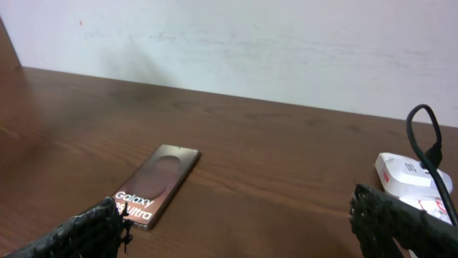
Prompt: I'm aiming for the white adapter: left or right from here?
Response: right

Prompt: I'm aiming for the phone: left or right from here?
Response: left

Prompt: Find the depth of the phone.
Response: 326 millimeters

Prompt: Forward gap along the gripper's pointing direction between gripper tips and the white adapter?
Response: 165 millimeters

